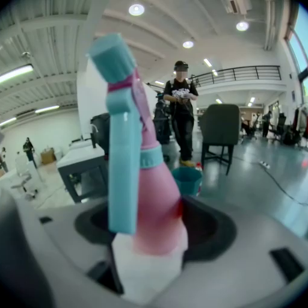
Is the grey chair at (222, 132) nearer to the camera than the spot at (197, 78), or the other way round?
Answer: The grey chair at (222, 132)
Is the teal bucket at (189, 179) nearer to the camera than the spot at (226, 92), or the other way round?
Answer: The teal bucket at (189, 179)
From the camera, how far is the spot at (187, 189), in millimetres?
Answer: 572 mm
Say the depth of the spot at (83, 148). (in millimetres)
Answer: 1003 mm
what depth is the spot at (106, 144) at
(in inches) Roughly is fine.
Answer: 76 in
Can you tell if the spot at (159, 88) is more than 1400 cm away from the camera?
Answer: No
